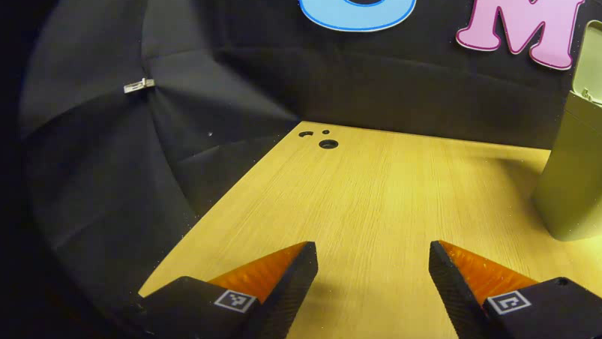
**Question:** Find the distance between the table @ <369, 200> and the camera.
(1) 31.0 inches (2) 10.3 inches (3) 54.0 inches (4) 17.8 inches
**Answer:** (4) 17.8 inches

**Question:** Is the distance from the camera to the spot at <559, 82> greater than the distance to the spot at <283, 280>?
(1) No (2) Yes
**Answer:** (2) Yes

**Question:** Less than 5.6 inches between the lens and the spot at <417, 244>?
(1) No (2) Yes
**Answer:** (1) No

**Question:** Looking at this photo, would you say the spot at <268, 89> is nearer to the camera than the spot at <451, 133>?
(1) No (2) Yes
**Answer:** (1) No

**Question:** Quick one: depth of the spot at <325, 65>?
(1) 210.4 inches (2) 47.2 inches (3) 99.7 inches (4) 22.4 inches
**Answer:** (4) 22.4 inches

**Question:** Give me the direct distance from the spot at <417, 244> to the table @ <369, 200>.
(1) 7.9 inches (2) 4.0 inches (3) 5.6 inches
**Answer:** (3) 5.6 inches

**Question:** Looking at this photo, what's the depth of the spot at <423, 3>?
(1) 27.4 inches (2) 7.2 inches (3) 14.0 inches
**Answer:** (3) 14.0 inches

